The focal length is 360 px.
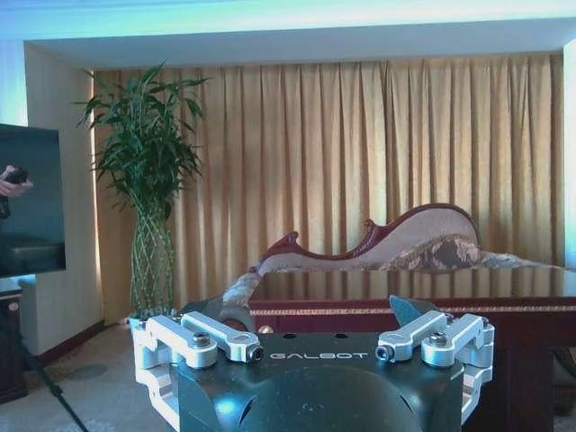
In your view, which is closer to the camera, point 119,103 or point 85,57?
point 119,103

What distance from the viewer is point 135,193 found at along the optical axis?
2.475 m

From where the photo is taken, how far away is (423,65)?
3146 millimetres

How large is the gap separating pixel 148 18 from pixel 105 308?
245.7 cm

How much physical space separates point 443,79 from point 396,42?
751 mm

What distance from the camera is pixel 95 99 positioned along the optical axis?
2.538 metres

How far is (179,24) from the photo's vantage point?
2377mm

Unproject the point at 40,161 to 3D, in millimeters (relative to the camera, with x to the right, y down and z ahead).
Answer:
(-1616, -381, 2278)

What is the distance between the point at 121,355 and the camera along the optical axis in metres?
2.661

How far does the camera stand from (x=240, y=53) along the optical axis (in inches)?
109.79

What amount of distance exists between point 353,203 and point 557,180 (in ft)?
5.885

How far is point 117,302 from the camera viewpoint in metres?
3.244

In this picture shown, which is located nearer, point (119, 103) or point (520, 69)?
point (119, 103)

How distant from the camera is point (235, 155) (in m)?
3.192

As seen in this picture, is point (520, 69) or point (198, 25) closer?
point (198, 25)

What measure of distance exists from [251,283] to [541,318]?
5.118 feet

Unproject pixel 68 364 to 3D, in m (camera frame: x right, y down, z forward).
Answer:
(-1.611, 1.049, 2.557)
